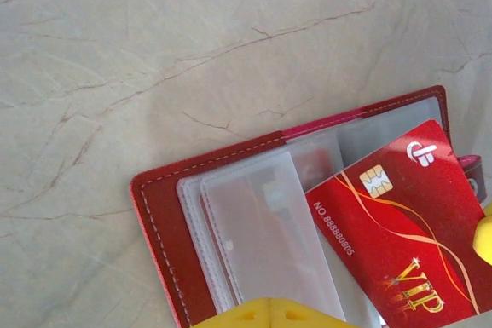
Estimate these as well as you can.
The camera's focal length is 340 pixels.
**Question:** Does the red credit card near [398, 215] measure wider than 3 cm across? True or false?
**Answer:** true

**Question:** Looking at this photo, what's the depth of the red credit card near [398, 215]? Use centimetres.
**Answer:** approximately 12 cm

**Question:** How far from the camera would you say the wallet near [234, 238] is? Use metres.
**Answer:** approximately 0.11 m

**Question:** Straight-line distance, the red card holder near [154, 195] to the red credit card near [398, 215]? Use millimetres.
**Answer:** approximately 87 mm

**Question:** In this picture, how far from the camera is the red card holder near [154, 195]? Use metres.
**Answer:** approximately 0.11 m

